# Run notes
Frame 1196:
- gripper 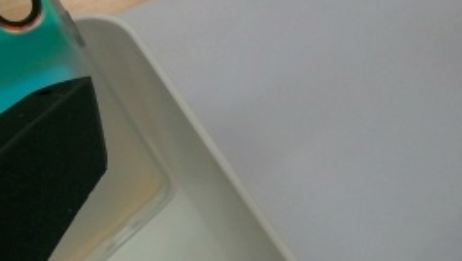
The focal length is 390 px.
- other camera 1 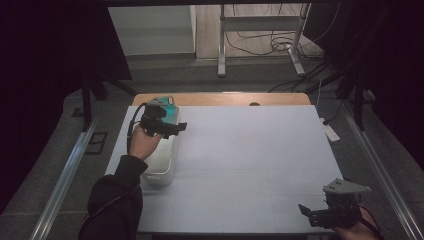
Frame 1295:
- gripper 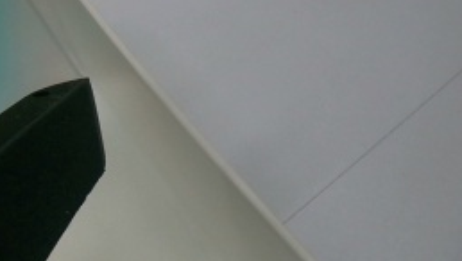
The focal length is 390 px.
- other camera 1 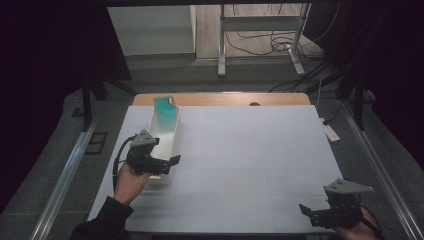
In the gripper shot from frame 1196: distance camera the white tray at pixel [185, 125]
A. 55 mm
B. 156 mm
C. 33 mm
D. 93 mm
B
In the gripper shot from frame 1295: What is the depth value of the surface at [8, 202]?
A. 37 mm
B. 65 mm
B
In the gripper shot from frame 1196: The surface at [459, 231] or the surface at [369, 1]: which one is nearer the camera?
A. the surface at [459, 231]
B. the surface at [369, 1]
A
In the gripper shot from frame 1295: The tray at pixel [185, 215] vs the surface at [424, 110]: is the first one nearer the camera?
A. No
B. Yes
B
